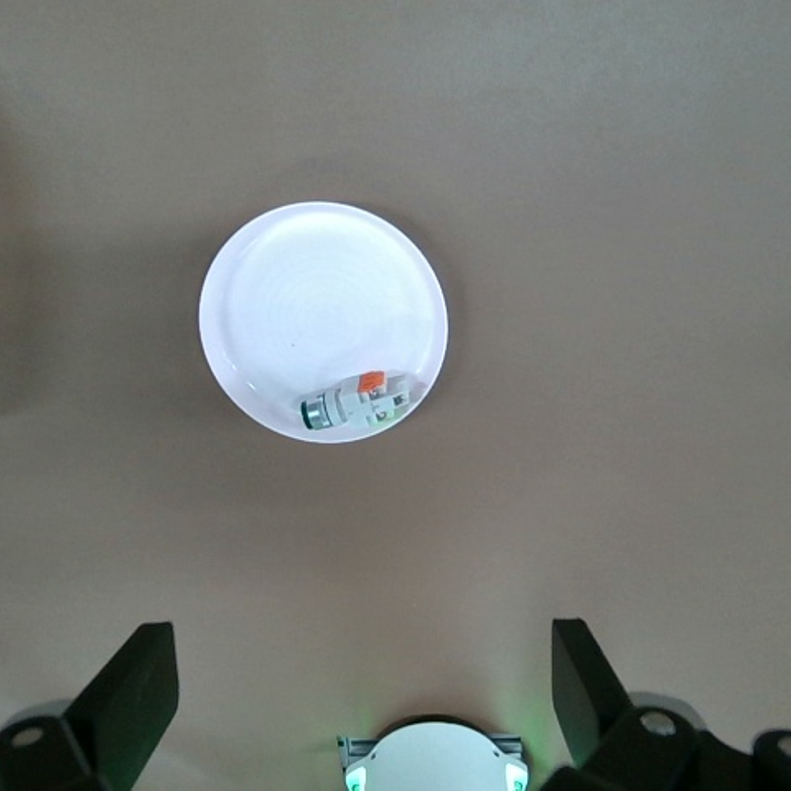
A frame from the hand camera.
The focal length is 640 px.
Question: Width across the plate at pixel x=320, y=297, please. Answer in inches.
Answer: That'd be about 7.2 in.

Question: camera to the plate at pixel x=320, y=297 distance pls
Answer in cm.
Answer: 47.5 cm, roughly.

